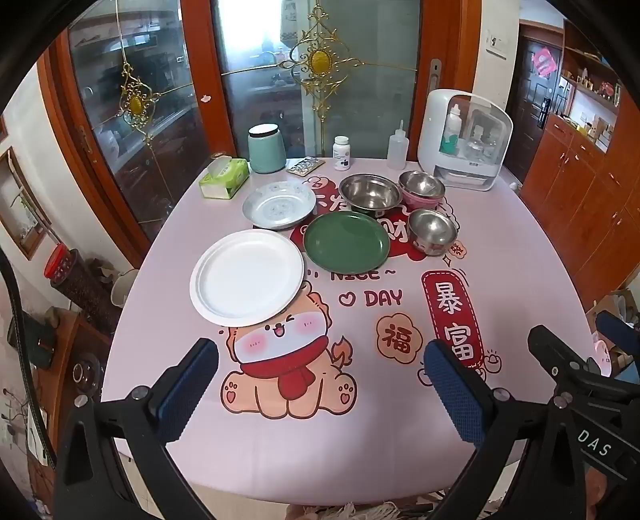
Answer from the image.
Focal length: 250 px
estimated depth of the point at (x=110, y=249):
106.7 centimeters
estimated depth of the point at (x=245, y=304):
42.9 centimeters
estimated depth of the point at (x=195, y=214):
60.3 centimeters
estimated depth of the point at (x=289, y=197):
60.9 centimeters
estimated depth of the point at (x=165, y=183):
88.4 centimeters
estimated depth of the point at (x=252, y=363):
36.4 centimeters
